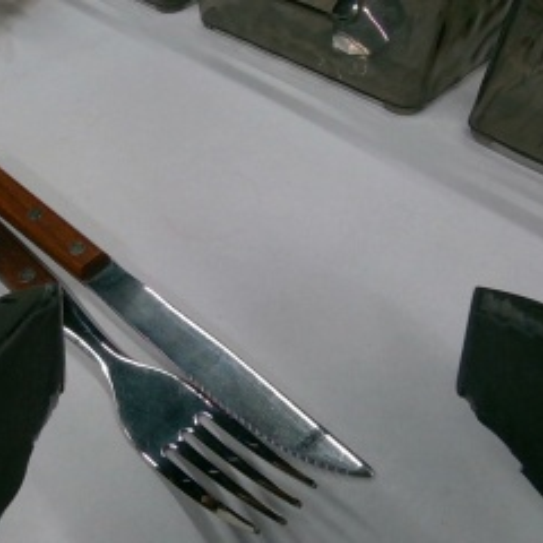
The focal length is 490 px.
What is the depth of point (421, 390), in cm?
13.9
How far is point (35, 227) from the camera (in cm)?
18.1
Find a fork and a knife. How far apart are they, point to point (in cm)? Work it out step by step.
Fork: pixel (170, 419), depth ≈ 14.0 cm
Knife: pixel (213, 367), depth ≈ 14.9 cm
Offset in the image plane ≈ 1.8 cm
Depth offset = 14.9 − 14.0 = 0.9 cm
Total distance = √(offset in the image plane² + depth offset²) = √(1.8² + 0.9²) = 2.0 cm
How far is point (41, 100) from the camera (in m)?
0.258
